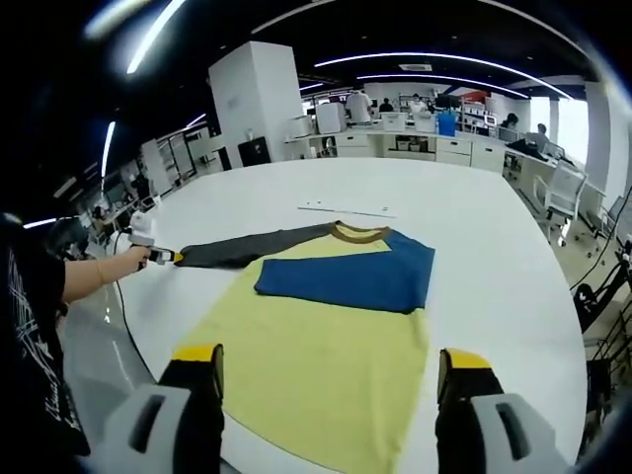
Distance from camera: which is greater, the thin pale strip at pixel (346, 209) or the yellow shirt at pixel (316, 370)? Between the thin pale strip at pixel (346, 209) and the yellow shirt at pixel (316, 370), the one lying at greater depth is the thin pale strip.
What's the camera's distance to the white table at pixel (474, 217), in cm? The white table at pixel (474, 217) lies at roughly 42.6 cm from the camera.
Need depth of the surface at (258, 90) from the camera. Answer in cm. The surface at (258, 90) lies at roughly 214.1 cm from the camera.
Quick one: depth of the surface at (222, 214), in cm? The surface at (222, 214) appears at a camera distance of 68.2 cm.
